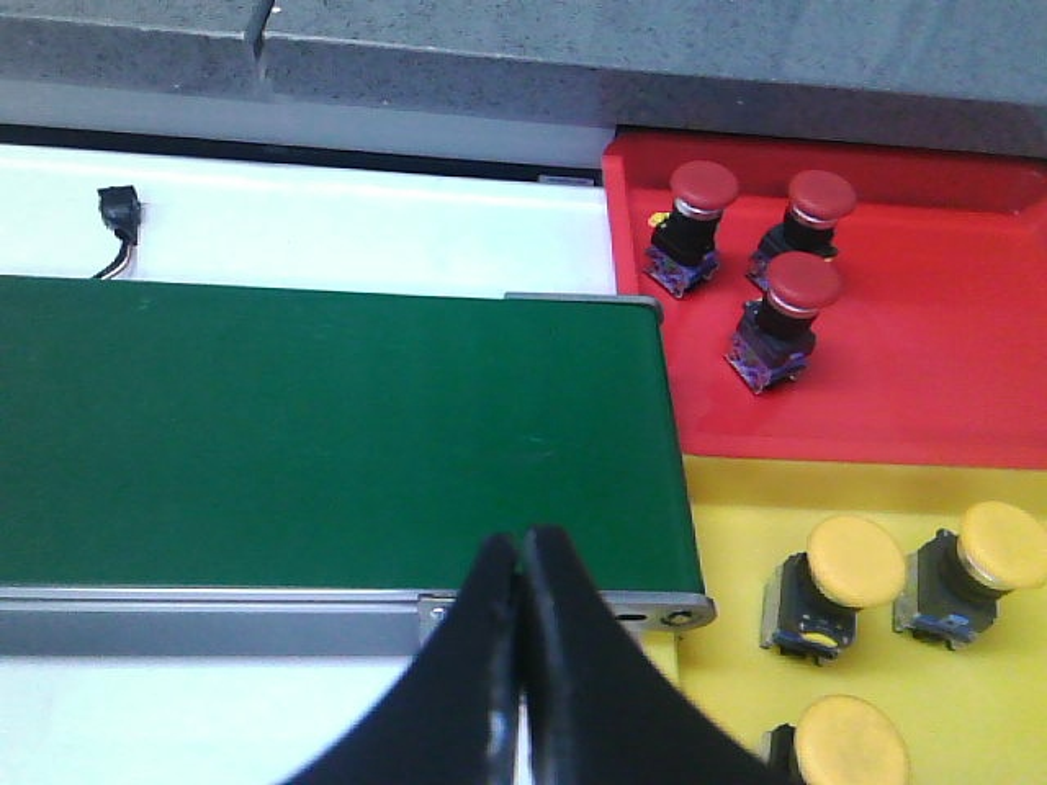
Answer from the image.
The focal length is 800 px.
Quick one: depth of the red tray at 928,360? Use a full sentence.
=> The camera is separated from the red tray at 928,360 by 479 mm.
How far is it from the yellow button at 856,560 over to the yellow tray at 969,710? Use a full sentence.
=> A string stretched from the yellow button at 856,560 to the yellow tray at 969,710 would measure 111 mm.
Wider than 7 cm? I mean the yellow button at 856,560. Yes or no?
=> No.
